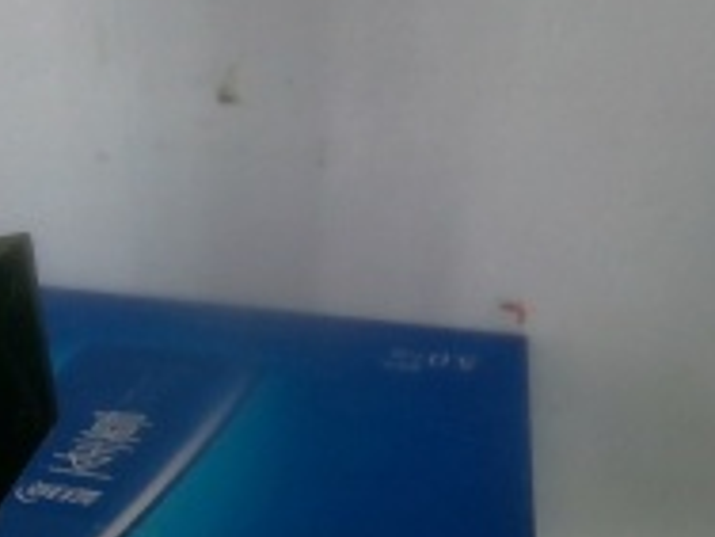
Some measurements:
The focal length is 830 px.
estimated depth of the surface at x=625, y=146 (cm): 28.9
the surface at x=108, y=455–the surface at x=625, y=146 distance (cm): 19.9
depth of the surface at x=435, y=222 (cm): 31.1
